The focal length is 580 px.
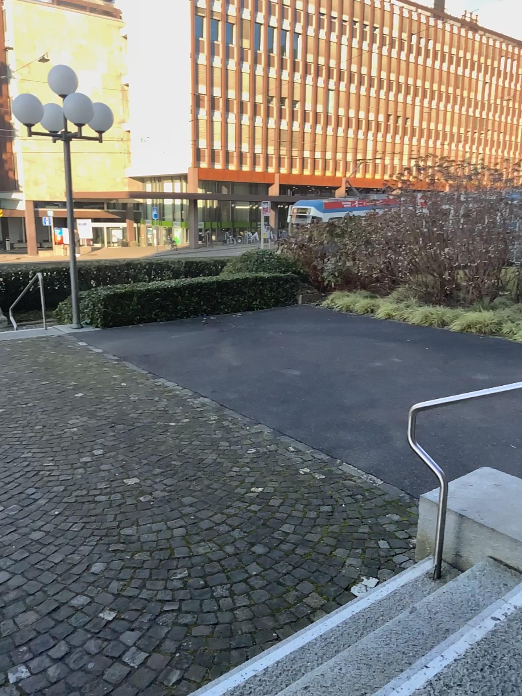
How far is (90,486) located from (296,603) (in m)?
1.87

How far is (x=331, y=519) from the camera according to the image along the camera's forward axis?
3787mm

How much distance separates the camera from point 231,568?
10.7 ft

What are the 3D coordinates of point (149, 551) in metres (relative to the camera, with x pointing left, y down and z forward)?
(0.65, 1.25, 3.41)

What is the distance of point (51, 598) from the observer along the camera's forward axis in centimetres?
299

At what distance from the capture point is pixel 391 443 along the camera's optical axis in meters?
4.95

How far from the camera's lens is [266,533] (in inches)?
143

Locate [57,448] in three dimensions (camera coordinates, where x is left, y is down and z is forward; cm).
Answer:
(166, 89, 475)

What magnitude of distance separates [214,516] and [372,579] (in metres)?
1.16

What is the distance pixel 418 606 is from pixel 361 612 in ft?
0.90

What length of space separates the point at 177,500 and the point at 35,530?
925 mm

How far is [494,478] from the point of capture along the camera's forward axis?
336 centimetres

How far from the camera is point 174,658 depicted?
2.60 m

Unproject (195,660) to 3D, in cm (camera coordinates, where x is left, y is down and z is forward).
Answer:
(29, 143, 258)

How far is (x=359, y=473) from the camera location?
4.47 m

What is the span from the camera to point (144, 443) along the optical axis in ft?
16.2
